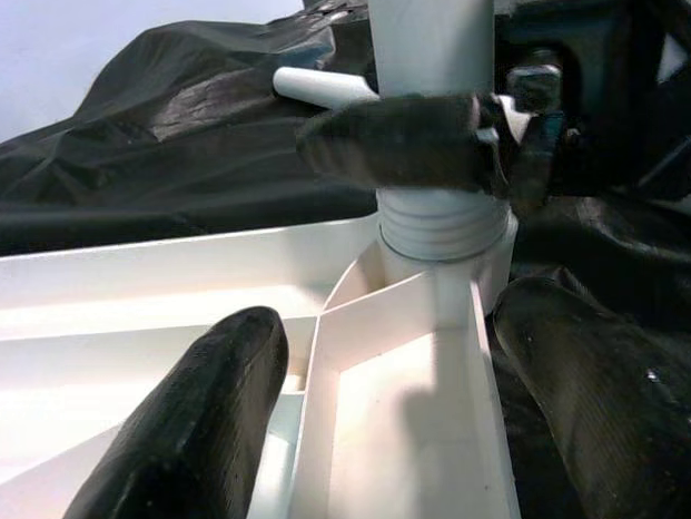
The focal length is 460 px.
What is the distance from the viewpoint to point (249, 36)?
498mm

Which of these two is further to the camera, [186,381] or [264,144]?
[264,144]

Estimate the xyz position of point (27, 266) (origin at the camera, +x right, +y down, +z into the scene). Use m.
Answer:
(-0.163, 0.004, 0.233)

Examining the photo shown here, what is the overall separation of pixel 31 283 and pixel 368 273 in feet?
0.603

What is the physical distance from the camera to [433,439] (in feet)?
0.464

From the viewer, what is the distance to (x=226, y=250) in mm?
219

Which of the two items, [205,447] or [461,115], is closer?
[205,447]

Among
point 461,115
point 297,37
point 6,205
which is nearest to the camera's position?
point 461,115

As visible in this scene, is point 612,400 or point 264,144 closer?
point 612,400

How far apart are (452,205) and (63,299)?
0.214 metres

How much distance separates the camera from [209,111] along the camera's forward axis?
0.385m

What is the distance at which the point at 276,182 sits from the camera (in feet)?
0.942

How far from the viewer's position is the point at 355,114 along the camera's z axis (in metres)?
0.134

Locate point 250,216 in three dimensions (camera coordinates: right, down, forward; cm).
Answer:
(-5.5, -2.4, 26.4)

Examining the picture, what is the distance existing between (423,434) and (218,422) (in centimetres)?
9.7

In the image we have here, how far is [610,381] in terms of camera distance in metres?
0.064

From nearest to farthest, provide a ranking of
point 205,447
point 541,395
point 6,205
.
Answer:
point 205,447
point 541,395
point 6,205

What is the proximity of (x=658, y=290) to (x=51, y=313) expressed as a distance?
0.968 ft

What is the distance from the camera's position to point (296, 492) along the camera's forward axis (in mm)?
115

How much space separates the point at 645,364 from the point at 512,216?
0.123 meters

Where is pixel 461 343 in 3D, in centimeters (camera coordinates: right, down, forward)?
(4.3, 3.2, 16.6)

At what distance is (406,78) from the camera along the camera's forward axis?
13.7 centimetres

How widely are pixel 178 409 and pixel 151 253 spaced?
0.584ft
